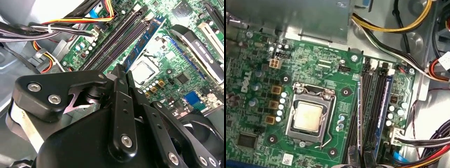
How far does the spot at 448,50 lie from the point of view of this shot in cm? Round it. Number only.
25
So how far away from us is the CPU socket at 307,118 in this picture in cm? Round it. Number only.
25
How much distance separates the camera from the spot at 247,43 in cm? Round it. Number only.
25
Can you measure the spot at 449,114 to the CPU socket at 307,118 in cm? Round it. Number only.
19
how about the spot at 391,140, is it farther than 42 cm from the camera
No.
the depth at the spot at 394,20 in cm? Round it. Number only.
26
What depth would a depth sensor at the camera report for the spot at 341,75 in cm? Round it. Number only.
25
